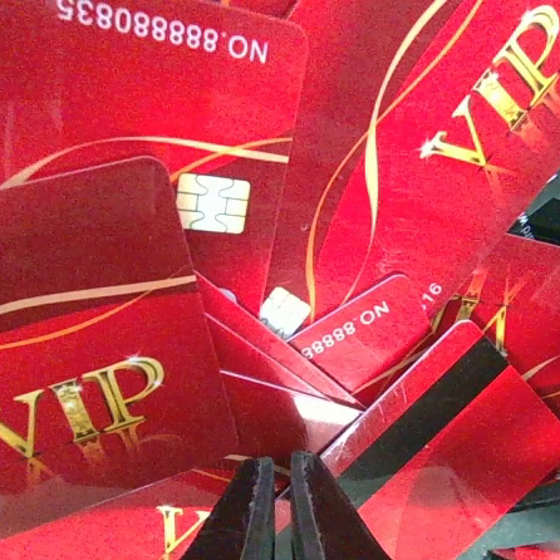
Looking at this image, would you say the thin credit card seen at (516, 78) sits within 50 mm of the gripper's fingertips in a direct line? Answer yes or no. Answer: No.
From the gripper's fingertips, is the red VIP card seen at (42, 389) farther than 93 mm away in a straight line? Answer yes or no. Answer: No.
